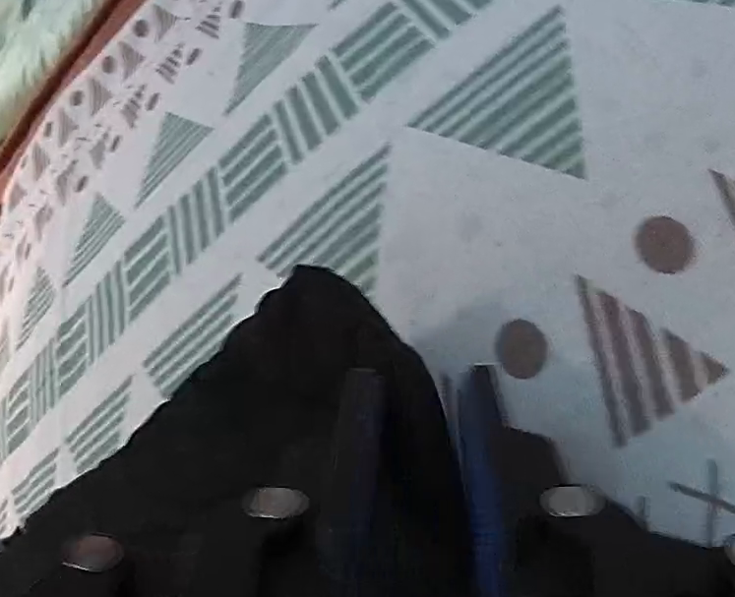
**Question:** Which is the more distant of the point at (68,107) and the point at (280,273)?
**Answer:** The point at (68,107).

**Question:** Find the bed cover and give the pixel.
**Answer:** (703,46)

